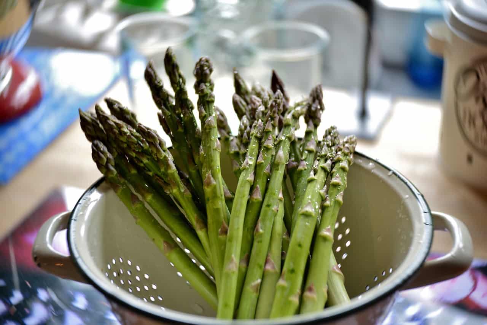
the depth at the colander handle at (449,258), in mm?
495 millimeters
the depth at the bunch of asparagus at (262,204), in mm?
518 millimeters
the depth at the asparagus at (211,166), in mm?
539 millimeters
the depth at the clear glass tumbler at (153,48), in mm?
841 millimeters
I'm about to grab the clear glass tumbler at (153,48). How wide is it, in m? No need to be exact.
0.08 meters
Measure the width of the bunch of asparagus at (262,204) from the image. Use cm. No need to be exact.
15 centimeters
